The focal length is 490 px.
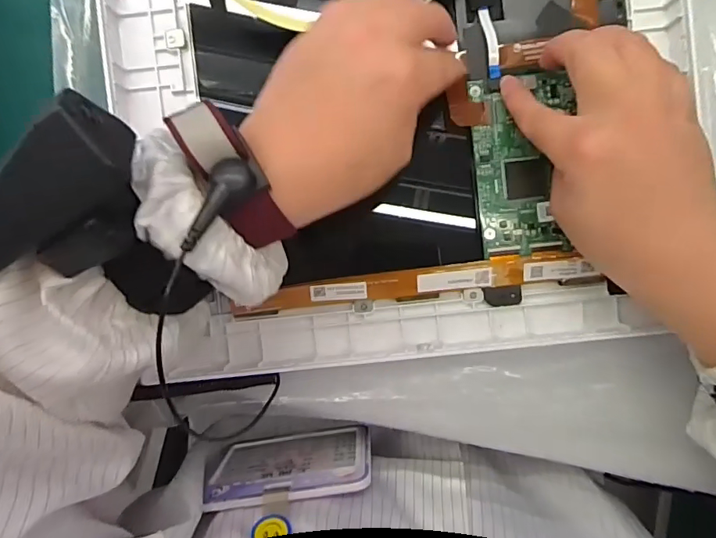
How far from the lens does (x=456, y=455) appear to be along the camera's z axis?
0.310m

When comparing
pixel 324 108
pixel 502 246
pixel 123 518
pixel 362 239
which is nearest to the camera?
pixel 324 108

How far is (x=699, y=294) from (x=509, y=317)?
0.302 ft

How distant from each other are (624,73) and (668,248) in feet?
0.250

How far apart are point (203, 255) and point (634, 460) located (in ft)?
0.848

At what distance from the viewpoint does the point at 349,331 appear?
27.3 cm

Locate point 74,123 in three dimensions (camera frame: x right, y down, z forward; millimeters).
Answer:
(-91, -47, 158)

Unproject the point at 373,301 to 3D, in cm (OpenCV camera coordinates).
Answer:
(0.8, 1.8, 27.1)

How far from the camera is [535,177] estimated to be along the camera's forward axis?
261 mm

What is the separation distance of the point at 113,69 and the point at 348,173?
16.0 centimetres

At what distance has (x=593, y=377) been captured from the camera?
10.60 inches

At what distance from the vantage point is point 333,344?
0.274 m

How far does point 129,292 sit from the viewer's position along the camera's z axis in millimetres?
198

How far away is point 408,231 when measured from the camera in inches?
21.38

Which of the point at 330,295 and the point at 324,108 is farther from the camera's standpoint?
the point at 330,295

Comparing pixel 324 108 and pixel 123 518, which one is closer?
pixel 324 108

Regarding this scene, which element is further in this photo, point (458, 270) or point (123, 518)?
point (123, 518)

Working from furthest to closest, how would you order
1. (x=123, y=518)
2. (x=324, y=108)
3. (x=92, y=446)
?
1. (x=123, y=518)
2. (x=92, y=446)
3. (x=324, y=108)

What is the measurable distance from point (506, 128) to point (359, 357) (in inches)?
5.67

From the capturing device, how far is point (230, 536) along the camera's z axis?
24.0 cm

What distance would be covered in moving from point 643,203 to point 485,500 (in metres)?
0.177

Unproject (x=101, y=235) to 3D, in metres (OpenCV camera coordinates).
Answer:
(-0.092, -0.012, 0.175)

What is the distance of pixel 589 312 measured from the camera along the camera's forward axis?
0.271m
